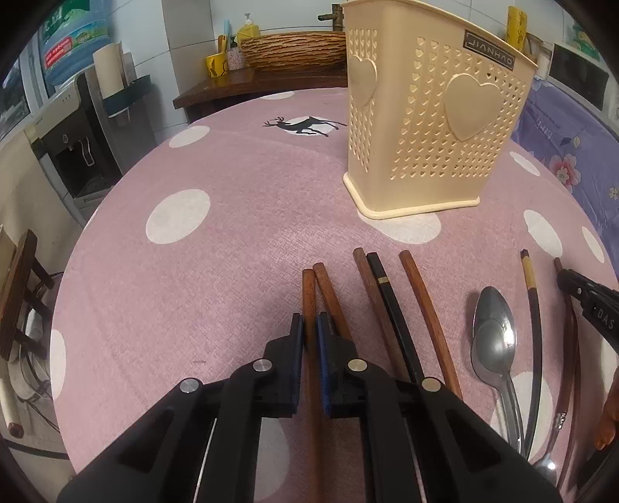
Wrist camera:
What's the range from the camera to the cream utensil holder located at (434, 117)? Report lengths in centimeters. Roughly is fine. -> About 11 cm.
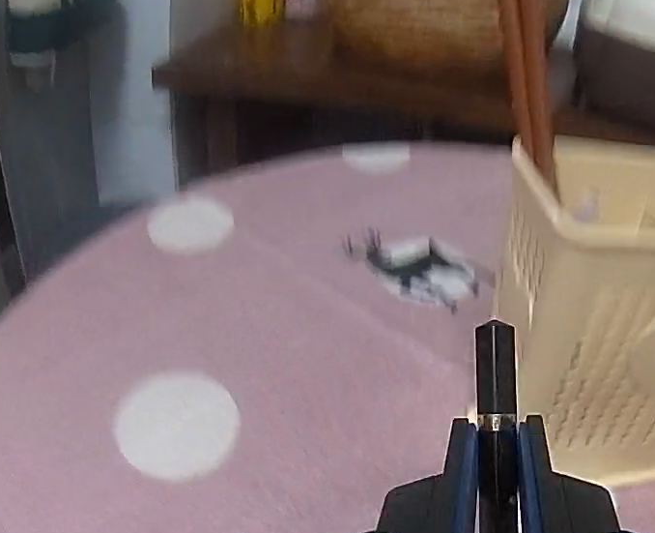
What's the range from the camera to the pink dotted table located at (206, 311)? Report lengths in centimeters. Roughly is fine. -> About 37 cm.
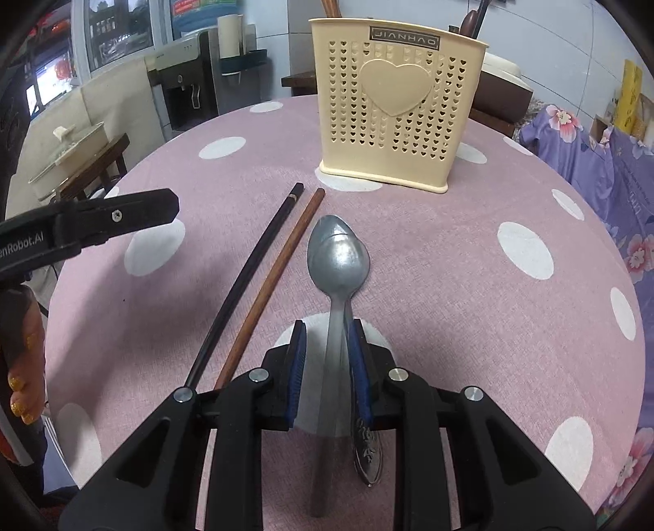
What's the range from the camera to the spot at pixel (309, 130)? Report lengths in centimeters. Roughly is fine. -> About 32 cm.
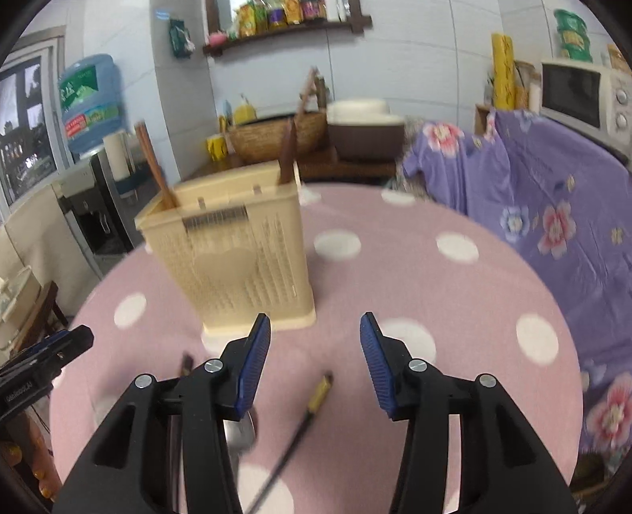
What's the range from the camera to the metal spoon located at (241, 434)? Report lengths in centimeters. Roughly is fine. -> About 16 cm.
